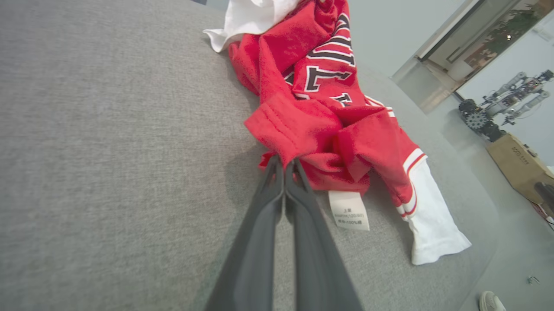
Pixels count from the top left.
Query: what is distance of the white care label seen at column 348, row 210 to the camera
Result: about 16.1 centimeters
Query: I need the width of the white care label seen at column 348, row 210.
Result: about 2.5 centimeters
